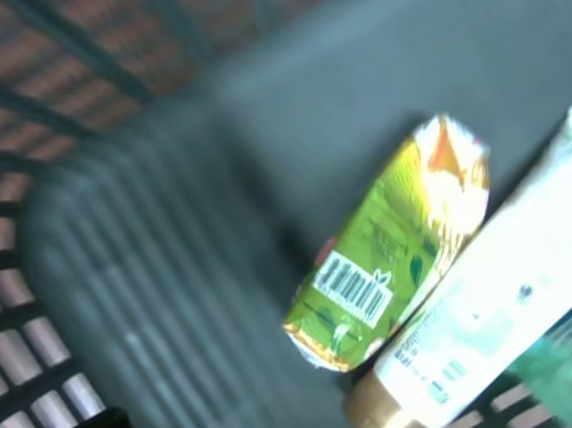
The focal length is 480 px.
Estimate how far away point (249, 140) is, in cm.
26.7
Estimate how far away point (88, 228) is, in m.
0.266
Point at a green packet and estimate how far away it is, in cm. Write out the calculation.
Pixel: (416, 219)
Endpoints: (312, 362), (474, 138)
Span in the image = sqrt((474 - 312)^2 + (362 - 138)^2) = 276 px
Actual span: about 14.2 cm
Depth = focal length * actual span / span in the image = 480 * 14.2 / 276 = 24.7 cm
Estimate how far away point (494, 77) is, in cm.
27.1
